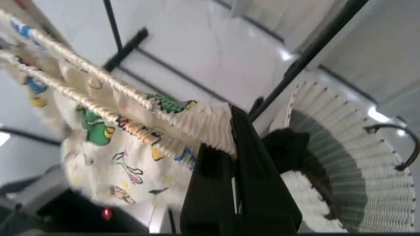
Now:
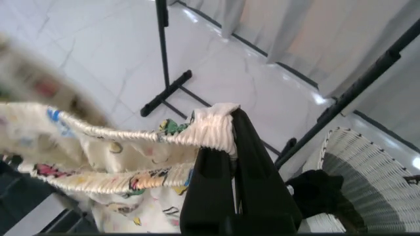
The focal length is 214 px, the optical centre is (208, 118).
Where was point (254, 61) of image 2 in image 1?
[218, 15]
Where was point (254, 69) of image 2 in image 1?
[218, 24]
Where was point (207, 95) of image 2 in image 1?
[168, 56]
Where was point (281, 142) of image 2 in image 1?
[249, 101]
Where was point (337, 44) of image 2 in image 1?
out of view
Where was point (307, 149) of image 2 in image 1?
[274, 106]
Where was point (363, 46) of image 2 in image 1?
out of view
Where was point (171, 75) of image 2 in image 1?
[123, 36]
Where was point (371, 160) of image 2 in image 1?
[336, 114]
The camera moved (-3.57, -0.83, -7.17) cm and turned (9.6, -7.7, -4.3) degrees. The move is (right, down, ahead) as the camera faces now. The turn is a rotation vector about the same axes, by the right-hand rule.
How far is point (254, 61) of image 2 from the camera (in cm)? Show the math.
Match in image 1: (218, 15)
Lens distortion: small
Without the rotation = (218, 15) rotated by (-9.6, 7.7, 4.3) degrees = (252, 57)
Disparity in y = 57 - 61 = -4 px, too small to triangulate
Depth by eye ~ 145.6 cm
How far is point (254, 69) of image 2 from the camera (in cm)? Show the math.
Match in image 1: (218, 24)
Lens distortion: small
Without the rotation = (218, 24) rotated by (-9.6, 7.7, 4.3) degrees = (251, 65)
Disparity in y = 65 - 69 = -4 px, too small to triangulate
Depth by eye ~ 142.0 cm
